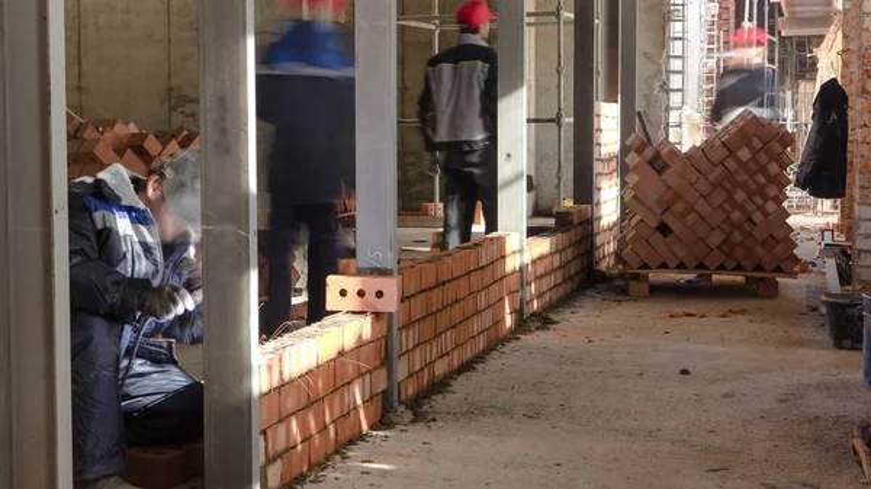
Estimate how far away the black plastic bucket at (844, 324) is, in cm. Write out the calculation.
Opposite edges: (842, 291), (842, 349)
Actual size ~ 36.4 cm
Size in pixels = 349 - 291 = 58 px
Focal length ~ 1400 px
Distance = focal length * actual size / size in pixels = 1400 * 36.4 / 58 = 878.6 cm
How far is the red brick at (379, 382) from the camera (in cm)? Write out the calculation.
Opposite edges: (379, 367), (379, 393)
Actual size ~ 11.8 cm
Size in pixels = 393 - 367 = 26 px
Distance = focal length * actual size / size in pixels = 1400 * 11.8 / 26 = 635.4 cm
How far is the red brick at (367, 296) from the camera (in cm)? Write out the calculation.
Opposite edges: (325, 292), (400, 294)
Actual size ~ 34.3 cm
Size in pixels = sqrt((400 - 325)**2 + (294 - 292)**2) = 75 px
Distance = focal length * actual size / size in pixels = 1400 * 34.3 / 75 = 640.3 cm
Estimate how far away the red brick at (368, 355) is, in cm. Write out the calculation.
Opposite edges: (382, 339), (361, 371)
Actual size ~ 17.8 cm
Size in pixels = sqrt((382 - 361)**2 + (371 - 339)**2) = 38 px
Distance = focal length * actual size / size in pixels = 1400 * 17.8 / 38 = 655.8 cm
